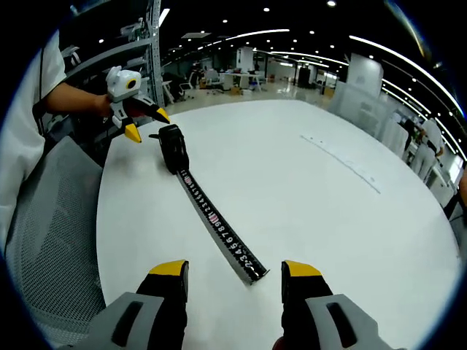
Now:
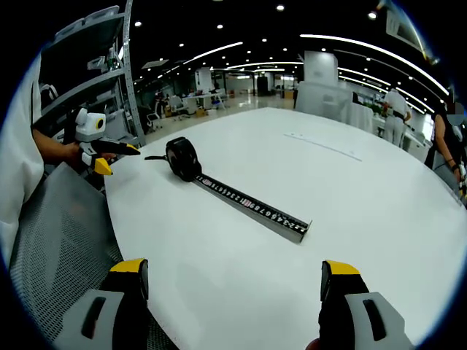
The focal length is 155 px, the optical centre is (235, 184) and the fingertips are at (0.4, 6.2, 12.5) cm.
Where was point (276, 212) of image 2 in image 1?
[238, 242]
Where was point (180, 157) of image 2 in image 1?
[166, 148]
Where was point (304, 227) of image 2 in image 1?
[261, 271]
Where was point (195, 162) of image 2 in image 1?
[183, 154]
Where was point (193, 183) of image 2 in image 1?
[176, 177]
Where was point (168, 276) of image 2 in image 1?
[121, 267]
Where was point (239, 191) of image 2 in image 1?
[211, 202]
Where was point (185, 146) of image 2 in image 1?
[176, 135]
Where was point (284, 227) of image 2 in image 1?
[238, 263]
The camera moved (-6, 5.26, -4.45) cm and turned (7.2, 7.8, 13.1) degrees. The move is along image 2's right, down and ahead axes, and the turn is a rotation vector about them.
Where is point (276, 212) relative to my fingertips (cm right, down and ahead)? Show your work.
In image 1: (238, 242)
Lens distortion: small
With the camera's turn undone = (238, 242) rotated by (-7.2, -7.8, -13.1) degrees = (233, 265)
Shift in y = 265 - 212 = 53 px
Pixels from centre = 265 - 184 = 81 px
Depth = (focal length × move down - pixels from centre × move ahead) / shift = (155 × 5.26 - 81 × (-4.45)) / 53 = (815.3 - (-360.45)) / 53 = 1175.75 / 53 = 22.2 cm
Right of the camera ≈ 6.0 cm
Down from the camera ≈ 4.2 cm
From the fingertips = (right, down, depth) - fingertips = (6.0, 4.2, 22.2) - (0.4, 6.2, 12.5) = (5.6, -2.0, 9.7) cm
Between the fingers? no
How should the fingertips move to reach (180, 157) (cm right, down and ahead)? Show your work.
In image 1: (166, 148)
Lens distortion: too large to triangulate
Depth by eye ≈ 29.6 cm
Right of the camera ≈ -11.2 cm
Down from the camera ≈ -5.6 cm
From the fingertips = (right, down, depth) - fingertips = (-11.2, -5.6, 29.6) - (0.4, 6.2, 12.5) = (-11.6, -11.8, 17.1) cm
Between the fingers? no
